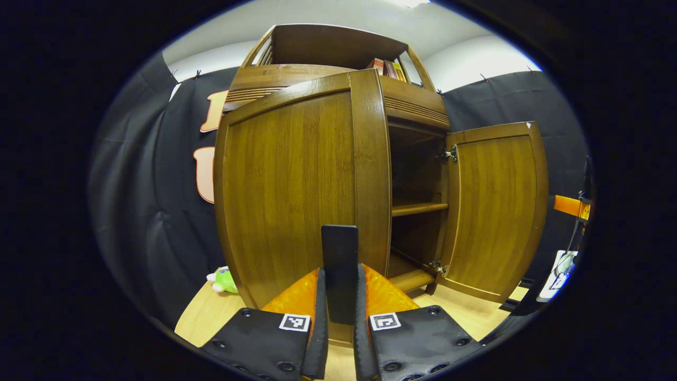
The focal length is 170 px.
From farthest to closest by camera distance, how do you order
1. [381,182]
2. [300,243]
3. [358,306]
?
[300,243], [381,182], [358,306]

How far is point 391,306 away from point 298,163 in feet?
0.58

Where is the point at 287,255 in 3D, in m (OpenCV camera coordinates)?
(-0.064, 0.091, 0.196)

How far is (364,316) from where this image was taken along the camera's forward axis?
0.06 m

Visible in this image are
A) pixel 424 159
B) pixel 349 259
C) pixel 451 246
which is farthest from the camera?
pixel 424 159

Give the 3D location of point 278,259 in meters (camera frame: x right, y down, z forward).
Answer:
(-0.080, 0.102, 0.201)

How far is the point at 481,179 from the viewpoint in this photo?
33.4 cm

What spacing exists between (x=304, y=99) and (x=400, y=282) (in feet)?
2.02

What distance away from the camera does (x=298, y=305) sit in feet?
0.25

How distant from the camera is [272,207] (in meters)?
0.20

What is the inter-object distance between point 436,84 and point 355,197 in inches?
67.71

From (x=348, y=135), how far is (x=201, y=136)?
3.102ft

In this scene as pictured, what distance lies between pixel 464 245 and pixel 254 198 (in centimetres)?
54.7

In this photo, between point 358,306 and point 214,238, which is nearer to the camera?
point 358,306

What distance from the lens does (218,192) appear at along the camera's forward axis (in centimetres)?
23.1

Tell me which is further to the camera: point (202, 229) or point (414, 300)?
point (202, 229)

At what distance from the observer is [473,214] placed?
1.183 feet

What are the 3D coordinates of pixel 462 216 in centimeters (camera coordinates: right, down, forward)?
(36.4, 7.9, 39.3)

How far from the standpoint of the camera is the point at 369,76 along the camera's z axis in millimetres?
146

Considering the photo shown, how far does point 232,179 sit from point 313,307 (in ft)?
0.74

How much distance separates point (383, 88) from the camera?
0.33 metres

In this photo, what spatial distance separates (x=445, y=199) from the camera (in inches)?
16.89

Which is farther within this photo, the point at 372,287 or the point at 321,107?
the point at 321,107
